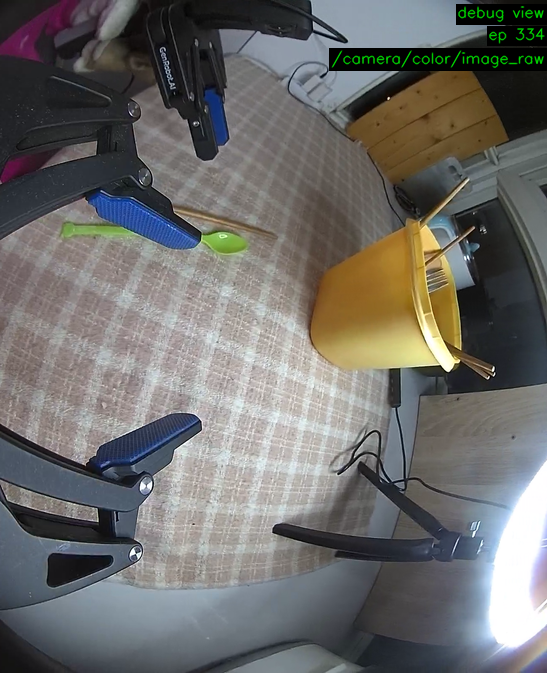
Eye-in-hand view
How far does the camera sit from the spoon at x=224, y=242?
Approx. 23.5 cm
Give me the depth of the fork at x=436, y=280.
Approx. 25.9 cm
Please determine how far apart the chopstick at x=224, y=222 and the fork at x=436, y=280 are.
Approx. 25.3 cm
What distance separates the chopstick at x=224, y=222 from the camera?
Approx. 24.3 cm
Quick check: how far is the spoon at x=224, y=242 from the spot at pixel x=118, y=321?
Approx. 12.2 cm
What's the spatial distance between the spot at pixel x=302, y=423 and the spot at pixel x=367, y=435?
Approx. 12.3 cm
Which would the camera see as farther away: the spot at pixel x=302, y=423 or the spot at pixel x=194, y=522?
The spot at pixel x=302, y=423
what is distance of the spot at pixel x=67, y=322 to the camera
Approx. 14.7 cm
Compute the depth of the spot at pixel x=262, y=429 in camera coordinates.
Approx. 22.6 cm
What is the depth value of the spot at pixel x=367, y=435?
Approx. 31.2 cm
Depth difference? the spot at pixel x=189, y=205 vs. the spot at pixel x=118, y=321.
Approx. 5.3 cm
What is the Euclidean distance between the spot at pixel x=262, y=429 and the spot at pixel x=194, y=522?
Approx. 10.8 cm
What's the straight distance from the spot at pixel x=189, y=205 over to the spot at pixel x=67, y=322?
Approx. 15.7 cm
